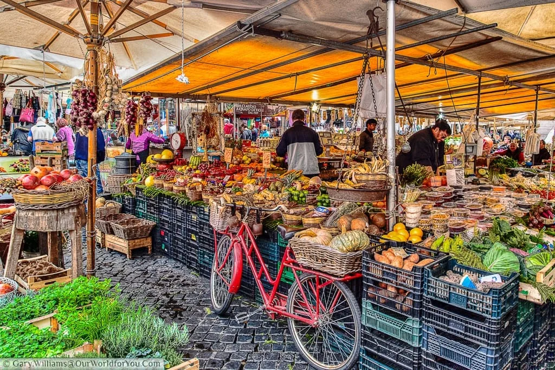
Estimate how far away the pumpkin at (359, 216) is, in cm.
361.1
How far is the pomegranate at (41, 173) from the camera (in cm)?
373.5
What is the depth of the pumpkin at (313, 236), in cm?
326.4
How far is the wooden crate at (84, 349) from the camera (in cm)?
243.9
